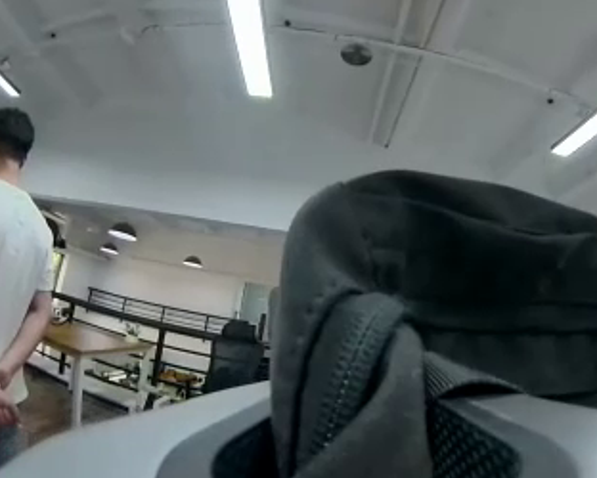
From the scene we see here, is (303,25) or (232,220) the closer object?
(303,25)

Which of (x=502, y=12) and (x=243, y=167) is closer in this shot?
(x=502, y=12)

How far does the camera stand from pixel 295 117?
3.682m

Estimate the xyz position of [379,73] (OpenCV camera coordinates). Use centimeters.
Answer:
(77.6, -172.6, 265.6)

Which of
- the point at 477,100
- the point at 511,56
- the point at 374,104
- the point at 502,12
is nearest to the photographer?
the point at 502,12

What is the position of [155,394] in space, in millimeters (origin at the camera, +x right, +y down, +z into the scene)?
(-1449, 1501, 2625)

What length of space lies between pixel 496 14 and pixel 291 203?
9.096 feet

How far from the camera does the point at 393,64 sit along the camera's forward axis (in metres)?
2.342

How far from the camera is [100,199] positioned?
3.567 metres

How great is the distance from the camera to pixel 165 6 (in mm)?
2382

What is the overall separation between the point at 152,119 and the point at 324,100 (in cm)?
238.8

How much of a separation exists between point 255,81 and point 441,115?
2154 mm

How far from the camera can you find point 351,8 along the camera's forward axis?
206.2 cm

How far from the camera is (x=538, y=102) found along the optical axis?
2.193 meters

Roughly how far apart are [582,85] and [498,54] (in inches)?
38.80

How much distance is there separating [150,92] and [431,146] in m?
3.921

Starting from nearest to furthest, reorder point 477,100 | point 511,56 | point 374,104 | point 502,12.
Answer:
point 502,12 → point 511,56 → point 477,100 → point 374,104

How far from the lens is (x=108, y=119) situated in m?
3.852

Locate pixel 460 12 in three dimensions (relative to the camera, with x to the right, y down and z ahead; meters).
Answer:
(1.142, -1.771, 1.634)

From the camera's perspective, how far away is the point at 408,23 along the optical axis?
1.983 meters

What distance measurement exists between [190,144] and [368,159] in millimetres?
2288

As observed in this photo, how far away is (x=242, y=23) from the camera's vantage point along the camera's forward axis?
158.8cm
